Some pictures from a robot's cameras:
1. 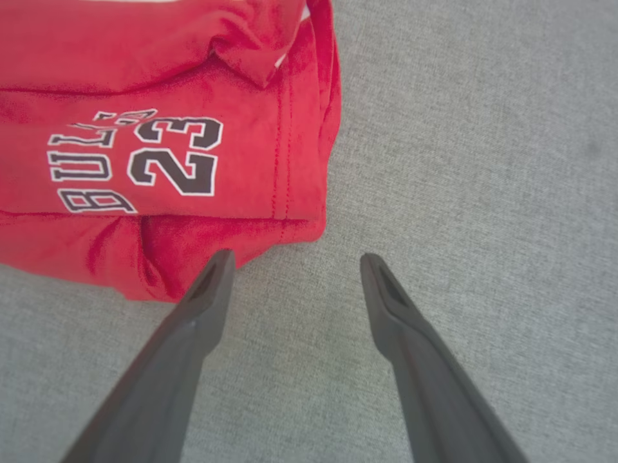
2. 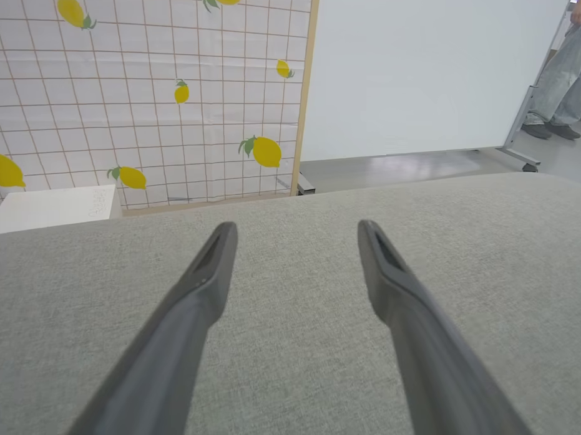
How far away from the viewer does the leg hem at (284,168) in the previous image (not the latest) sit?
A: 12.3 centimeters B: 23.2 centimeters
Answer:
A
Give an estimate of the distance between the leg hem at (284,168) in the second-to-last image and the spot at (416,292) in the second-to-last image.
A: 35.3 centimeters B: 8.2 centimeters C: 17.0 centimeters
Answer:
B
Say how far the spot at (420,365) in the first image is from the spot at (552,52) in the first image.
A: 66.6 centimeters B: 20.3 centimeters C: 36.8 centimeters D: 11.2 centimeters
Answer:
B
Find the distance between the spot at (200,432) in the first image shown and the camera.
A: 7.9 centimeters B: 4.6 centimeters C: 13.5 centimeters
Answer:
C
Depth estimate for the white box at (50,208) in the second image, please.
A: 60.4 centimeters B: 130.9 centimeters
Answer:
A
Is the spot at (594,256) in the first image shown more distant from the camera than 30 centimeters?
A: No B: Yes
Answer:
A
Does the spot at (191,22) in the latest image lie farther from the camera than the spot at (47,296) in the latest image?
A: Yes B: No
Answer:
A
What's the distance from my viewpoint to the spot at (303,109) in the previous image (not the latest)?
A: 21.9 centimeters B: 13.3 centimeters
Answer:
B
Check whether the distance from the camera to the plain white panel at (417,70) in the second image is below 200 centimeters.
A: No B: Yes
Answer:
B
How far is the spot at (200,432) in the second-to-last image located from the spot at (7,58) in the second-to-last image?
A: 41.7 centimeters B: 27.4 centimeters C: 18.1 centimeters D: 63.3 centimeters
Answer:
C
